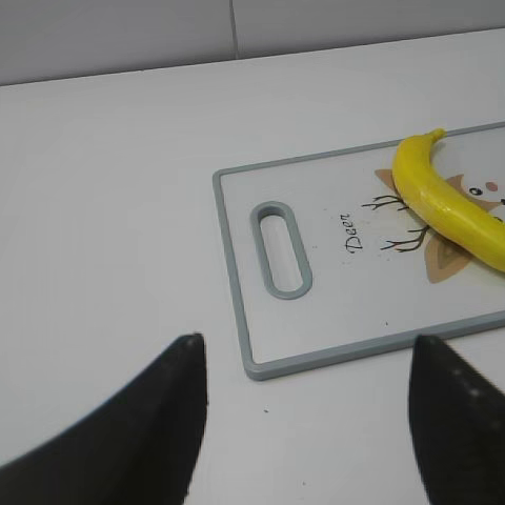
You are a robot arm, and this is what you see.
If I pad the canvas so the banana ends up centred, which side needs no padding, right or left?
left

To move the banana away from the middle of the image, do I slide it right or left?
right

